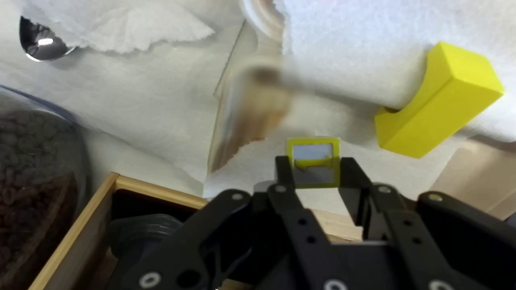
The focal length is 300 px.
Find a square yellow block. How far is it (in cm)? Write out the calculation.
Position in the image: (313, 163)
Edges: (312, 137), (314, 188)
Size in pixels = √((314 - 312)² + (188 - 137)²) = 51 px
Physical size ≈ 2.9 cm
Depth = focal length × physical size / size in pixels = 300 × 2.9 / 51 = 17.1 cm
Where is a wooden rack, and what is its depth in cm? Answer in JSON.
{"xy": [159, 193], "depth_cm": 27.6}
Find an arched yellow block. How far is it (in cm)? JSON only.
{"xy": [437, 106], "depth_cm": 15.0}
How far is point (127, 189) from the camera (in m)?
0.27
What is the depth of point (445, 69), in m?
0.14
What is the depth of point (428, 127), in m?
0.16
